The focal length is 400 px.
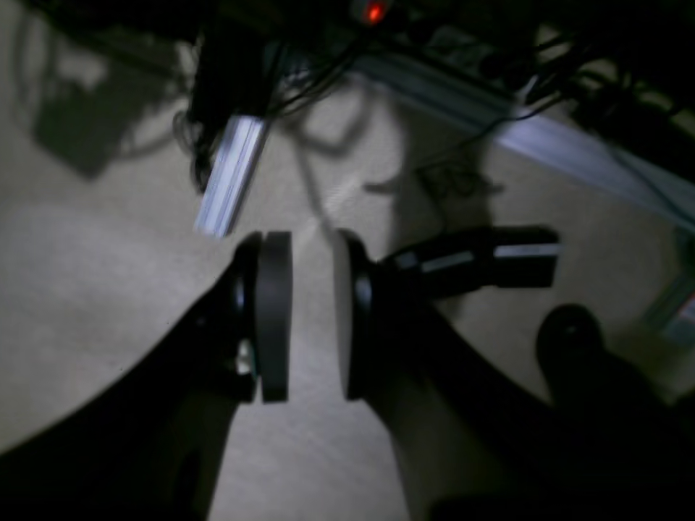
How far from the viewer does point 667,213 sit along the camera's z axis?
305 mm

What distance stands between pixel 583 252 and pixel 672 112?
0.106 m

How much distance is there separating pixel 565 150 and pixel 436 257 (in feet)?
0.377

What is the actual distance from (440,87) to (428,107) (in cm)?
1.4

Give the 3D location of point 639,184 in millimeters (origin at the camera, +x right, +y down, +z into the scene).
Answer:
(205, -54, 300)

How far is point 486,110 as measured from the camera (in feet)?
0.940

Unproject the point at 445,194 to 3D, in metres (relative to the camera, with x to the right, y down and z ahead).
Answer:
(0.073, -0.050, 0.309)

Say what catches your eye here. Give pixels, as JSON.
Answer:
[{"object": "small label", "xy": [691, 310]}, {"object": "metal rail", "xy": [232, 174]}]

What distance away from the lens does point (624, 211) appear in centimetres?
30.7

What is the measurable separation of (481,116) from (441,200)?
6.3cm

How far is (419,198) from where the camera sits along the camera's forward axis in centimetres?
31.0

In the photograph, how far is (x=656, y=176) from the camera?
0.975ft

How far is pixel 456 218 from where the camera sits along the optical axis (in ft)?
1.031

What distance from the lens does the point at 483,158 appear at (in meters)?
0.299

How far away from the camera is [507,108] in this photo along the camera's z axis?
0.940ft
